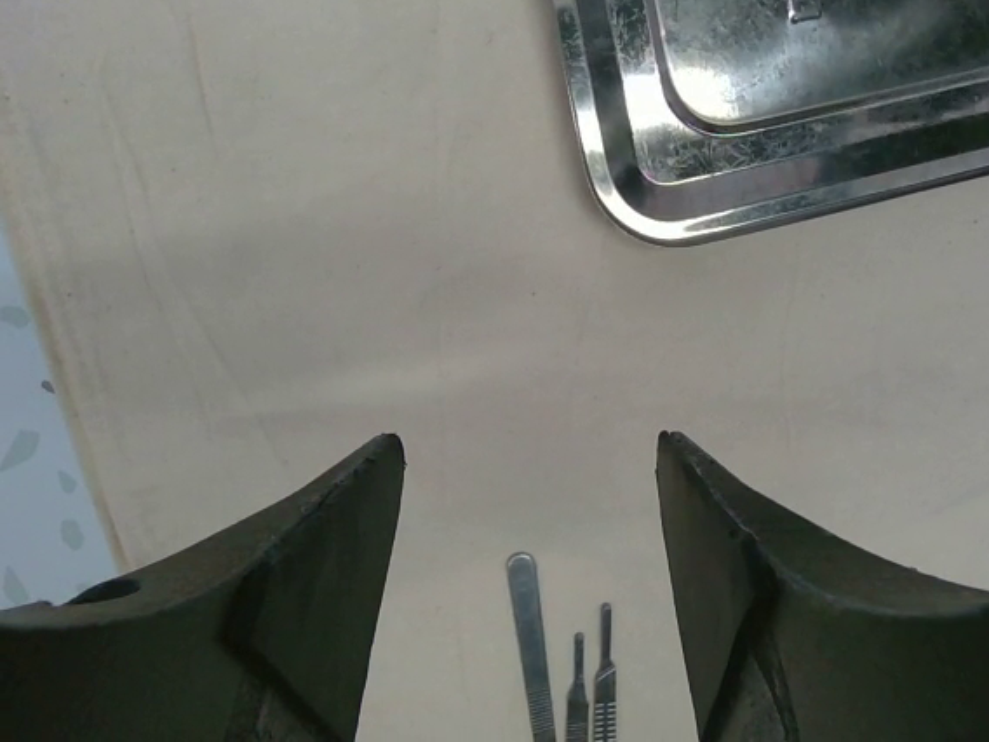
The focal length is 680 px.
Compared with the jaws, is the thin silver instrument at pixel (519, 566) on the left or the right? Tell me briefly.
Answer:
Confirmed: left.
How far ahead of the fingertips, in the direction they point, is the thin silver instrument at pixel (519, 566)? A rough figure will do. Tell me briefly.
Answer:
Around 3cm to go.
